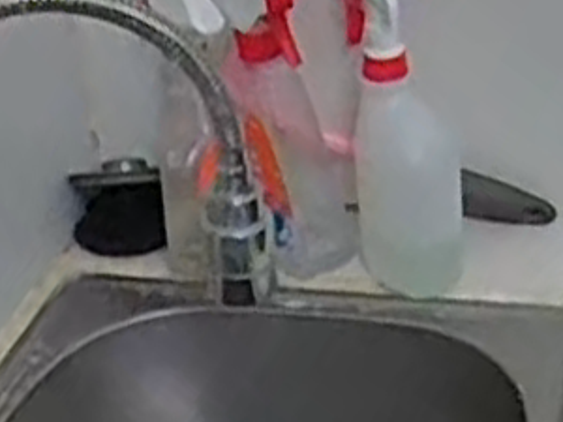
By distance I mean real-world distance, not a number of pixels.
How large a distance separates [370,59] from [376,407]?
0.819 feet

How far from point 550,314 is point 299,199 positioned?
0.650 ft

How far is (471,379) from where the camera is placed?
0.867 m

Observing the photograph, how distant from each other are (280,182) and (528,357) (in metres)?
0.221

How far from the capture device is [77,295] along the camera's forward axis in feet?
3.130

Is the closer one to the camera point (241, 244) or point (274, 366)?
point (241, 244)

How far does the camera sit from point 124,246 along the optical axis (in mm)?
1009

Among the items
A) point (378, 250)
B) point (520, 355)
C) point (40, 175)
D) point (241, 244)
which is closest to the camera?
point (241, 244)

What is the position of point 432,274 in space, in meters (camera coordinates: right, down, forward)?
(0.108, 0.046, 0.902)

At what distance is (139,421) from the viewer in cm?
94.0

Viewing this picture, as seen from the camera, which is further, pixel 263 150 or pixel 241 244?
pixel 263 150

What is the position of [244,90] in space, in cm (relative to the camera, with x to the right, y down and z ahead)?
(-2.6, -8.4, 89.0)

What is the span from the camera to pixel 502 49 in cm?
92.8

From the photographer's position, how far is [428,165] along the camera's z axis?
88.3 centimetres

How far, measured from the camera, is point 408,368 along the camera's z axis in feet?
2.911

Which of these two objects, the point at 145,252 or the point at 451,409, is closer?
the point at 451,409

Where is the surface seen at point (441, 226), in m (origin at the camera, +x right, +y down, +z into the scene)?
(0.115, 0.011, 0.900)

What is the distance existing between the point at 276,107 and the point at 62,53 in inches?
8.37

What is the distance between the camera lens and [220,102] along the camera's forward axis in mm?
646

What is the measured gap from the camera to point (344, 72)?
3.076 ft

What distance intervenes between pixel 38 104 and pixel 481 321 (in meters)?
0.410

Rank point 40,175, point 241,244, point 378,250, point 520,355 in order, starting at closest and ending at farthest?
point 241,244, point 520,355, point 378,250, point 40,175

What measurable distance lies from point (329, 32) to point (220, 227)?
288mm
